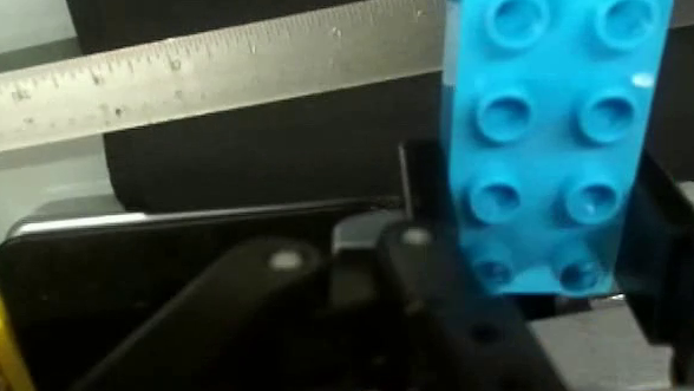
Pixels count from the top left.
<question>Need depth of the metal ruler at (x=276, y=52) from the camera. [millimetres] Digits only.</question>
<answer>271</answer>
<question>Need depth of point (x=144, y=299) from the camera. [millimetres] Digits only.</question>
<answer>329</answer>
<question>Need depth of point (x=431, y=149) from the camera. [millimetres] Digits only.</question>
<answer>158</answer>
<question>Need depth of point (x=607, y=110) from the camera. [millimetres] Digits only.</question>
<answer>138</answer>
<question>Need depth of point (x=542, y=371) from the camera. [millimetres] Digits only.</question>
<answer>90</answer>
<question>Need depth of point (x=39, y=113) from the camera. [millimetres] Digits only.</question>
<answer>284</answer>
